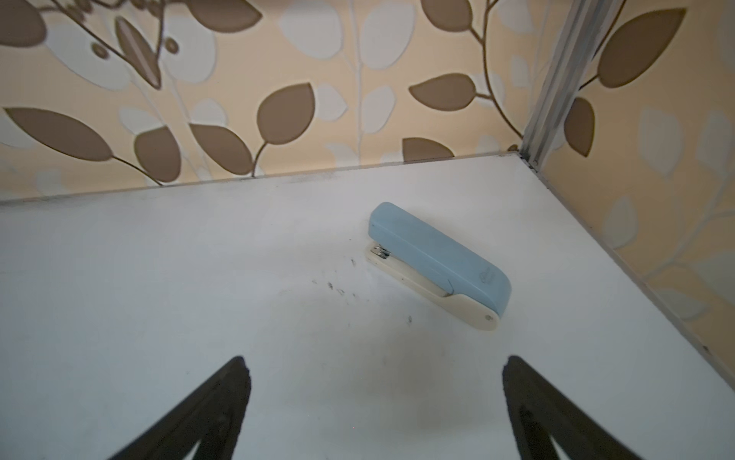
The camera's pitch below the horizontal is 45 degrees.
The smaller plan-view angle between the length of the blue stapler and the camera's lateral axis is 39 degrees.
